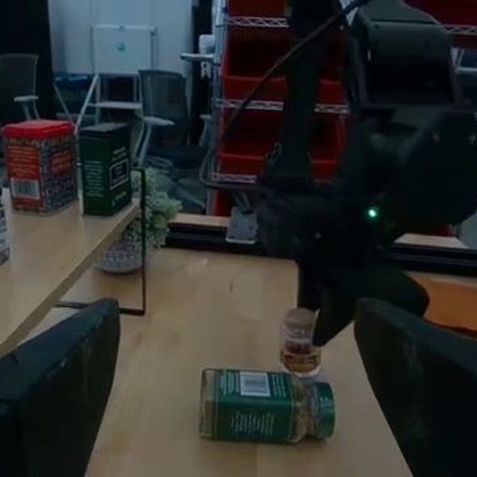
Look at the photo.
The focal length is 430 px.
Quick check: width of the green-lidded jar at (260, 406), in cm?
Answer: 5 cm
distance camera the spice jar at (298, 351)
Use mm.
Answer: 385 mm
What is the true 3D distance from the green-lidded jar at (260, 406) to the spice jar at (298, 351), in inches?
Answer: 3 in
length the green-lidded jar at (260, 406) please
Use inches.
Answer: 4 in
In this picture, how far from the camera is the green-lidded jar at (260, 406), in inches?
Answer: 13 in
